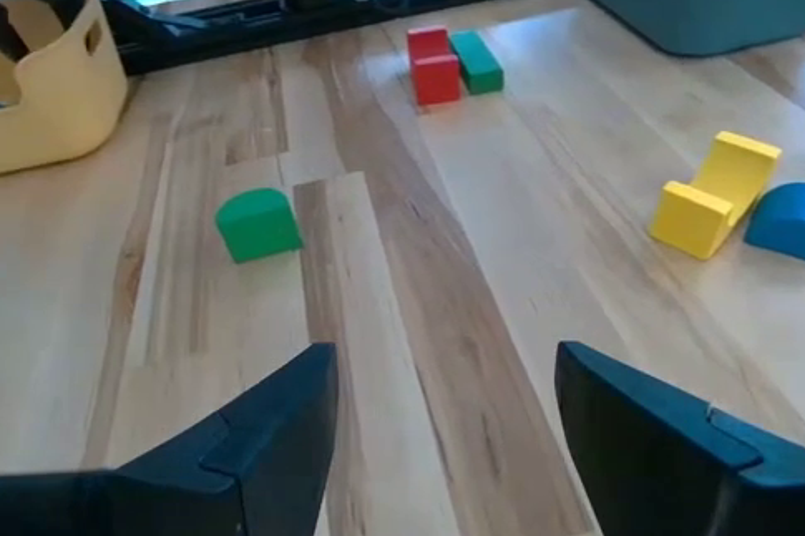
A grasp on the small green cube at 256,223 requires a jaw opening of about 39 mm.
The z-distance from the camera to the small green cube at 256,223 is 273 mm.
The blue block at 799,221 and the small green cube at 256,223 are 251 mm apart.
